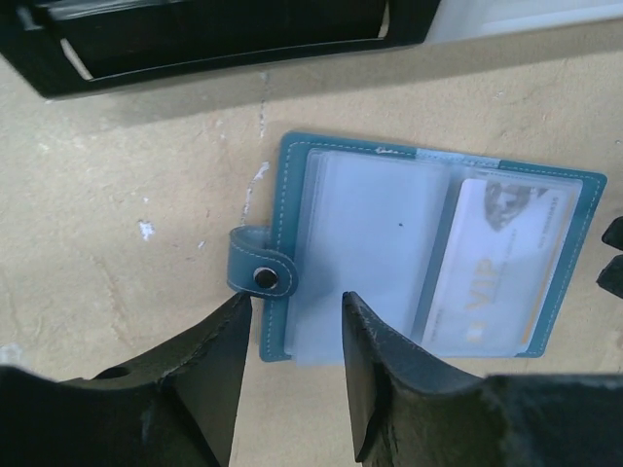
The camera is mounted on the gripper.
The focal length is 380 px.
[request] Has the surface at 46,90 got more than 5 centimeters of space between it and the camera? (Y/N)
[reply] Y
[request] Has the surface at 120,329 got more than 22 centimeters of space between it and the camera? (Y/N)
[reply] N
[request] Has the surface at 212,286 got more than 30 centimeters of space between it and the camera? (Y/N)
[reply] N
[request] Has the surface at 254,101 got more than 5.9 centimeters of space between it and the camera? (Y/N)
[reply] Y
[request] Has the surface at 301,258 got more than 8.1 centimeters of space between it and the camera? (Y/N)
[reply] Y
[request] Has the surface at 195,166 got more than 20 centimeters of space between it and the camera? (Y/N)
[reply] N
